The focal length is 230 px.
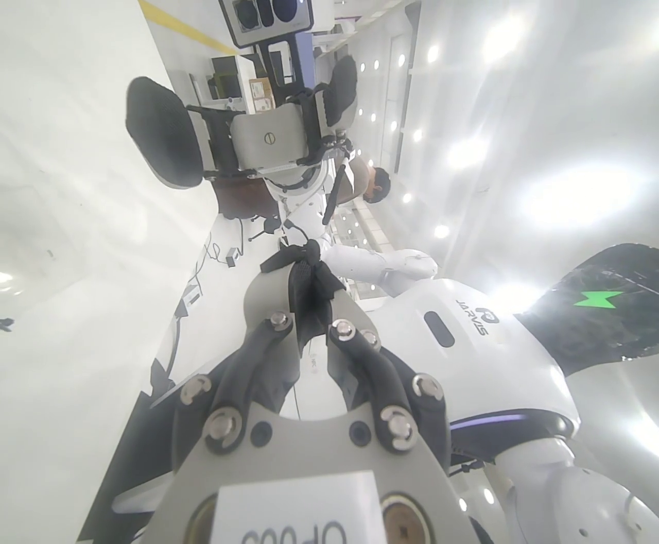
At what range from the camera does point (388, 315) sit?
461mm

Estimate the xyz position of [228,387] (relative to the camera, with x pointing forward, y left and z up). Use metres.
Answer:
(0.067, 0.026, -0.034)

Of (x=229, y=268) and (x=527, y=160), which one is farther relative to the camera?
(x=527, y=160)

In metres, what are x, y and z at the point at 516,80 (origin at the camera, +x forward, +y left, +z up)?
(3.434, -2.983, 2.834)

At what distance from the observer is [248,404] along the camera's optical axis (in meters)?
0.064

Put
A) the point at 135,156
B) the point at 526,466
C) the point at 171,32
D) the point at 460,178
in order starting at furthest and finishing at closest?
the point at 460,178 > the point at 171,32 > the point at 135,156 > the point at 526,466

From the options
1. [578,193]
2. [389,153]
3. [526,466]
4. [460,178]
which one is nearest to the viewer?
[526,466]

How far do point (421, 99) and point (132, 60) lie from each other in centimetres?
618.2

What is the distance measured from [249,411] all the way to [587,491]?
1.464ft

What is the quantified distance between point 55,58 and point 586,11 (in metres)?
5.105

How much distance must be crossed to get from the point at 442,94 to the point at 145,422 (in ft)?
20.338

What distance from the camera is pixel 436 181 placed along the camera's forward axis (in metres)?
5.081

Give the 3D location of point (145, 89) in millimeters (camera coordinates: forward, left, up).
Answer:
(132, 99, 104)

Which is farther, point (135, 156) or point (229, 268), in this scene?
point (229, 268)

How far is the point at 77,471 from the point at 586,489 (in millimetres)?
570

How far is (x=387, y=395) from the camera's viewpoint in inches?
2.58

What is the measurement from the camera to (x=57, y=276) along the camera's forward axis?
0.830 ft

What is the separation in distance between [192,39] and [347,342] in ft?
11.156

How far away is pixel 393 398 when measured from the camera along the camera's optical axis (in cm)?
6.5

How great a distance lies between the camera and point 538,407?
31.5 cm

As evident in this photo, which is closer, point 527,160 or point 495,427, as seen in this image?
point 495,427

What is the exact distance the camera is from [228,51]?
3.328 meters

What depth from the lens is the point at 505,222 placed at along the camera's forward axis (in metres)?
4.011
